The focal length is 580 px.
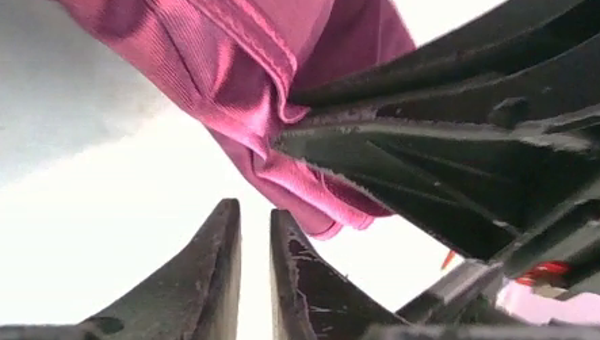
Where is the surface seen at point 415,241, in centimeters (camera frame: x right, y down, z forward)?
(7.5, 4.7, 39.4)

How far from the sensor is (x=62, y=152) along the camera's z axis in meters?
0.14

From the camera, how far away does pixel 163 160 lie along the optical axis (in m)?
0.17

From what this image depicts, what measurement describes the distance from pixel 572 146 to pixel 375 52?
0.282 feet

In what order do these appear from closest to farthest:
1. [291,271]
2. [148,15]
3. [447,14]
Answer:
[291,271], [148,15], [447,14]

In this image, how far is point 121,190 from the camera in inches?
6.26

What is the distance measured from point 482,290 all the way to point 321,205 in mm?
408

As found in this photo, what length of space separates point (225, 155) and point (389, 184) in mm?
54

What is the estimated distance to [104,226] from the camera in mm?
159

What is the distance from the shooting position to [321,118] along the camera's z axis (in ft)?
0.58

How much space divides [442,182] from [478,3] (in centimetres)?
18.6

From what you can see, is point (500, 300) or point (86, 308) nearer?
point (86, 308)

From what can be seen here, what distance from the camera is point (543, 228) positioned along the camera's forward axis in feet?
0.53

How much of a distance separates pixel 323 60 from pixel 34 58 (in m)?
0.10

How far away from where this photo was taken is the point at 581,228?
145 mm

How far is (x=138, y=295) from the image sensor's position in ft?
0.28

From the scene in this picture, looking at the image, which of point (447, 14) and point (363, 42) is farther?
point (447, 14)

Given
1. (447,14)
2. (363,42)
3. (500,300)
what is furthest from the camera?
(500,300)

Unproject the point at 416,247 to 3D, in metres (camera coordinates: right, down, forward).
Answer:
(0.077, 0.051, 0.397)

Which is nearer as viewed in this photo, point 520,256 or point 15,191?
point 15,191

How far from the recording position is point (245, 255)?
0.23 m

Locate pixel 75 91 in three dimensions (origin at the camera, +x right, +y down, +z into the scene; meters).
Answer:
(-0.053, -0.019, 0.134)

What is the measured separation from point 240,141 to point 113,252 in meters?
0.05
